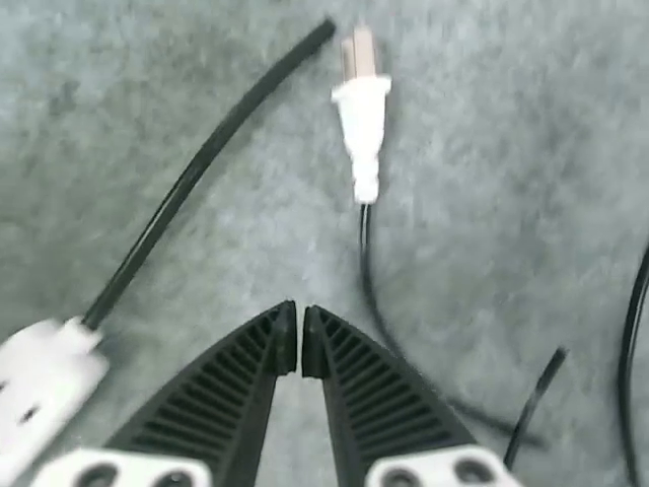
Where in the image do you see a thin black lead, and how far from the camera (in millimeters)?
(367, 254), 176 millimeters

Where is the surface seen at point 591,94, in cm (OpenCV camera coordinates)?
(10.7, -5.7, 18.2)

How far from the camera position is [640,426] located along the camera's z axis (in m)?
0.189

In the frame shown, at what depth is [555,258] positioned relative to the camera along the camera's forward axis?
183 millimetres

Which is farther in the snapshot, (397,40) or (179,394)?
(397,40)

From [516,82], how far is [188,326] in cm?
15.6

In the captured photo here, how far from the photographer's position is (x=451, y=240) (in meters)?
0.179

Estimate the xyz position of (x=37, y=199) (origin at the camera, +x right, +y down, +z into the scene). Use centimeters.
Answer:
(-10.1, -1.4, 16.6)

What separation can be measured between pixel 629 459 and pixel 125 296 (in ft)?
0.698

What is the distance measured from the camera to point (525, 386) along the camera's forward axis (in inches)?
7.24

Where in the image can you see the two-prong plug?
[360, 100]

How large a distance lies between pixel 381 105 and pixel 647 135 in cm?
11.1

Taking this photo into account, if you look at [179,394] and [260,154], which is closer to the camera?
[179,394]

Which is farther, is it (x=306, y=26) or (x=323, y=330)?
(x=306, y=26)

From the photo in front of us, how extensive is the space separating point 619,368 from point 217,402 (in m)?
0.172

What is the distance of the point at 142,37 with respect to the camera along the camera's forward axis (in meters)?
0.166

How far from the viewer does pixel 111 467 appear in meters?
0.071

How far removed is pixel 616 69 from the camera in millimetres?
182

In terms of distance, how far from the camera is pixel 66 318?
0.168 metres
